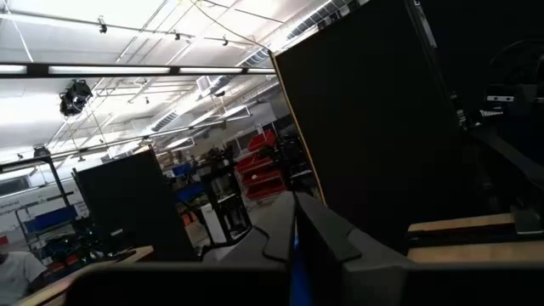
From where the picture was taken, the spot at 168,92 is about 2873 millimeters away.
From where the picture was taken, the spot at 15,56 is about 1833 millimeters away.
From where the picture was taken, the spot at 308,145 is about 1250 millimeters away.
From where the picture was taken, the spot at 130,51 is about 2186 millimeters away.
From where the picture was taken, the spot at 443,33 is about 974 millimeters away.
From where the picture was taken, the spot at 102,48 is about 2050 millimeters away.
